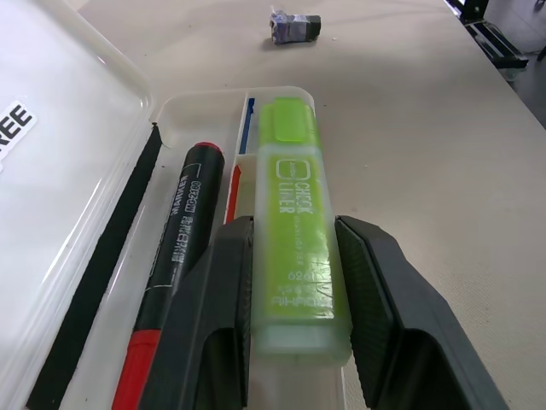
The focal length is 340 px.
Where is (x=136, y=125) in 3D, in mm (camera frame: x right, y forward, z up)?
(-73, 179, 43)

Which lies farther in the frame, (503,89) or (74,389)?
(503,89)

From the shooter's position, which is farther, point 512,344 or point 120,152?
point 120,152

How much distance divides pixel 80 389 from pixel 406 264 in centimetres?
11.0

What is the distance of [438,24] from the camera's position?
11.11 inches

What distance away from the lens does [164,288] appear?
11.7cm

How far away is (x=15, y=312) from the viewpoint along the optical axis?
0.105 metres

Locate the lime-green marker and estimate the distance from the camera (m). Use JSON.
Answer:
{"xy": [294, 206], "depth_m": 0.095}

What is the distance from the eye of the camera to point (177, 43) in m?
0.294

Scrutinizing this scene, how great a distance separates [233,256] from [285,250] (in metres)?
0.017

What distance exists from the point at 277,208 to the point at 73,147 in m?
0.101

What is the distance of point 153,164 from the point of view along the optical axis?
0.589 ft

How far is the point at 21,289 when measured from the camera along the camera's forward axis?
109 millimetres

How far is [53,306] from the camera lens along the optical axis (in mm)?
115

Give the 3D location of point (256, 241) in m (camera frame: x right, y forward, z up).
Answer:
(-0.004, 0.089, -0.009)

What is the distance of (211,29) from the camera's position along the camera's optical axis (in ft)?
1.023

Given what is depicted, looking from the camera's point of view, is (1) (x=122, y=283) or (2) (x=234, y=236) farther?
(1) (x=122, y=283)

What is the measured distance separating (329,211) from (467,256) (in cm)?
7.2

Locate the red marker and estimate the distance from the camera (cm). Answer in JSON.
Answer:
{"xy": [183, 229], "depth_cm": 13.3}
